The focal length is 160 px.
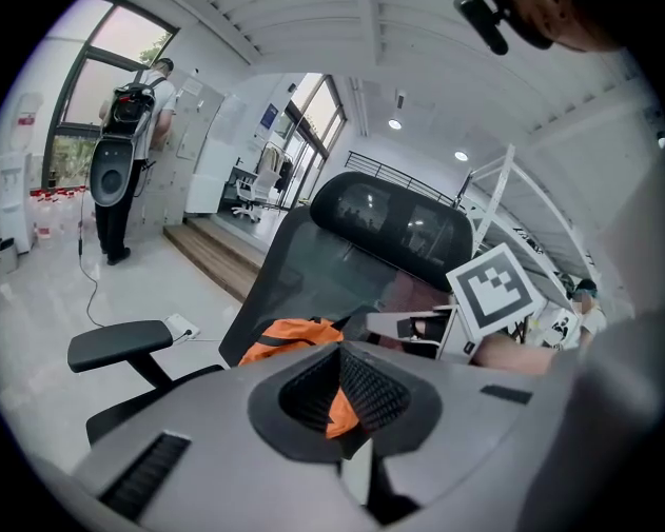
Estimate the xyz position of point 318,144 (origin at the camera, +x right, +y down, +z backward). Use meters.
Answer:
(-0.483, -4.172, -4.672)

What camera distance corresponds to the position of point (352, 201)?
0.336 m

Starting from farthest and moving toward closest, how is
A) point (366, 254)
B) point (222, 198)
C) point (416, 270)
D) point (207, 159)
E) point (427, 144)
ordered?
point (427, 144), point (222, 198), point (207, 159), point (366, 254), point (416, 270)

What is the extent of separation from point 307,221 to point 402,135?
7778mm

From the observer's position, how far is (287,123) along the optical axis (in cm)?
322.6

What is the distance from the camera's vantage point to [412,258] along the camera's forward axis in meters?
0.310

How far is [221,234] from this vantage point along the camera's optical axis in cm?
183.8

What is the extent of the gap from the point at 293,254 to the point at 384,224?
22.5cm

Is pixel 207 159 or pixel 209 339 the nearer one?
pixel 209 339

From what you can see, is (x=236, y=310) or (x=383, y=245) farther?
(x=236, y=310)

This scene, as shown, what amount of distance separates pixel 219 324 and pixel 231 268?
69.4 cm

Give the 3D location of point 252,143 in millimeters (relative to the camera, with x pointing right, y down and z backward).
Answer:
(-1559, -2366, -2438)

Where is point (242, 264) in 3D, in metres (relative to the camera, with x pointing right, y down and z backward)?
(-0.996, -0.010, -1.638)

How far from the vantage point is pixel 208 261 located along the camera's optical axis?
140.4 centimetres

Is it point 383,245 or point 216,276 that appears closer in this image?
point 383,245

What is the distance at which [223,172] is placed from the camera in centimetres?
189.1

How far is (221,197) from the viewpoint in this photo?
6.991ft

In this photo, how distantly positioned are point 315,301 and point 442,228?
0.315m

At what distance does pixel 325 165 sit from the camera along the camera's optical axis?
617.4cm

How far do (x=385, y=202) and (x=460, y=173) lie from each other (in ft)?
25.614

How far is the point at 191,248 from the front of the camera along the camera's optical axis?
4.675ft

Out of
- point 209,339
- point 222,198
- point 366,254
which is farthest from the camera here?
point 222,198

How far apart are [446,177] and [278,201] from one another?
658.3 cm
